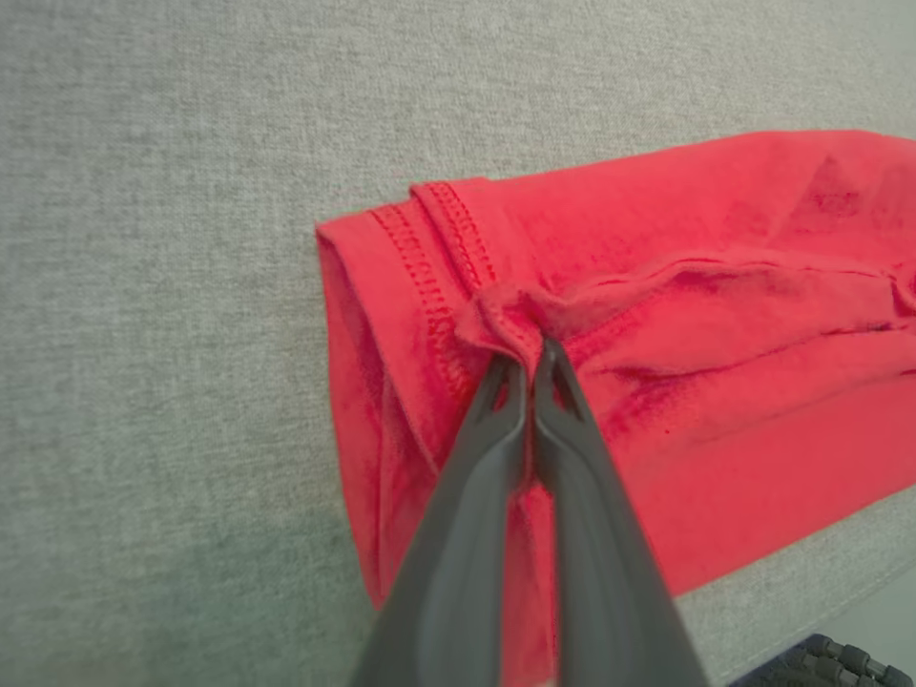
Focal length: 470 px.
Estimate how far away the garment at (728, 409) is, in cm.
16.0
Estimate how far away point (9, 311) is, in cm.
8.9
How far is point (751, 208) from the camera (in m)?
0.16
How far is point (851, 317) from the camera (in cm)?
16.8
